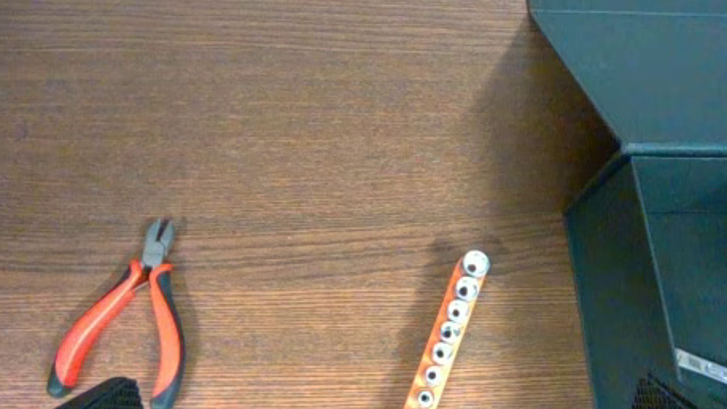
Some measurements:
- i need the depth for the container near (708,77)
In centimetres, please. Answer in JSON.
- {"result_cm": 32.2}
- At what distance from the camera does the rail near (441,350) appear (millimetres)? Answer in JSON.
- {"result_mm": 285}
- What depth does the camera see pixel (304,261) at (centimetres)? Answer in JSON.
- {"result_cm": 31.6}
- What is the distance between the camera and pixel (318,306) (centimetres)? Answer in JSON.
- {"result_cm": 30.6}
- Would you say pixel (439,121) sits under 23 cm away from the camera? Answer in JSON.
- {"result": false}
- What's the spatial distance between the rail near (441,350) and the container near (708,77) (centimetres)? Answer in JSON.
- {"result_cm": 24.6}
